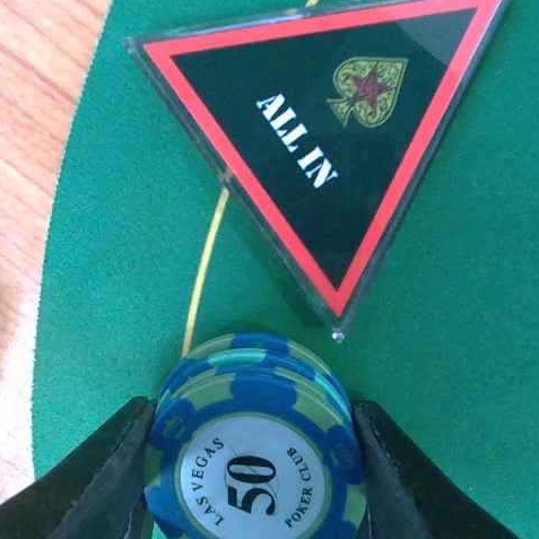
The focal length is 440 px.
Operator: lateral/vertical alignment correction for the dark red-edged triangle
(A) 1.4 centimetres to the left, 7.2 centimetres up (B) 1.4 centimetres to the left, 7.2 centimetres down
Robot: A
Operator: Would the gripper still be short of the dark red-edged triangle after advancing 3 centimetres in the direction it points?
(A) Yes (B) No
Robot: B
